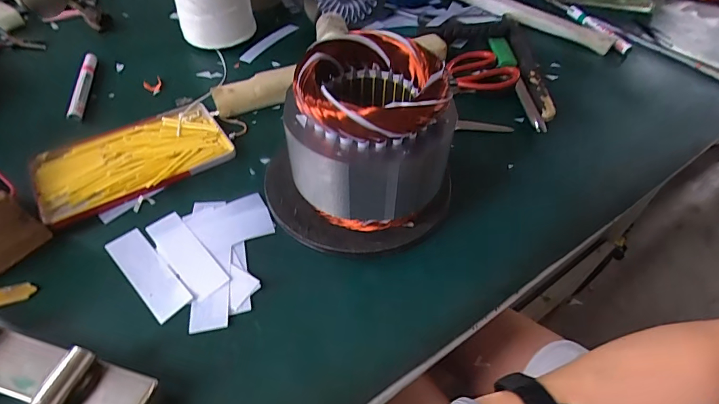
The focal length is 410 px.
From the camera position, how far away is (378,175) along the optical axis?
0.337 metres

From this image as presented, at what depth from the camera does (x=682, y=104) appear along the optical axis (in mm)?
570

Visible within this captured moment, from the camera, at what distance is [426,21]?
2.170 ft

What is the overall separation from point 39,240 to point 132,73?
29.7cm

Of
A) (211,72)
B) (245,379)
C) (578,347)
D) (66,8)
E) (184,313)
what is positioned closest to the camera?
(245,379)

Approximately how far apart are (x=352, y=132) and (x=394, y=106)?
0.037 meters

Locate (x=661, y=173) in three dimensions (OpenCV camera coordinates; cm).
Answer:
(35.7, -3.4, 48.5)

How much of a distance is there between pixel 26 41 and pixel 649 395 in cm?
87.5

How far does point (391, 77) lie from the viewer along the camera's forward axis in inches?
15.07

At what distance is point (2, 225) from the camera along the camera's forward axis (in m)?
0.358

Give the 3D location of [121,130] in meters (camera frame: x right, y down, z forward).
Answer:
(-0.283, -0.085, 0.489)

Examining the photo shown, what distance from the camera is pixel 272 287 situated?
37.0cm

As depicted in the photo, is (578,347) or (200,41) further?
(200,41)

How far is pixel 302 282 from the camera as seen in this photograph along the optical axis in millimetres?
371

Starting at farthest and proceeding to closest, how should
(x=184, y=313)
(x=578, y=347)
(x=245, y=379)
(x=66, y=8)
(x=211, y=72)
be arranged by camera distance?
(x=66, y=8) > (x=211, y=72) > (x=578, y=347) > (x=184, y=313) > (x=245, y=379)

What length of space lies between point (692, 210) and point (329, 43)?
150.6cm

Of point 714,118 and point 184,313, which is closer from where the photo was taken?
point 184,313

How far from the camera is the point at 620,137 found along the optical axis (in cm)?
52.0

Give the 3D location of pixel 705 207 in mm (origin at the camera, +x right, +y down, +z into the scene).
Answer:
(1164, 17, 1379)

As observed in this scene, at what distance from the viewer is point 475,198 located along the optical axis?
1.461 ft

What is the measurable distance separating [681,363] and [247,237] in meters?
0.367

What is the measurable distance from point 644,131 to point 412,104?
0.403 meters

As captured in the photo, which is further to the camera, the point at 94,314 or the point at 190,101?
the point at 190,101
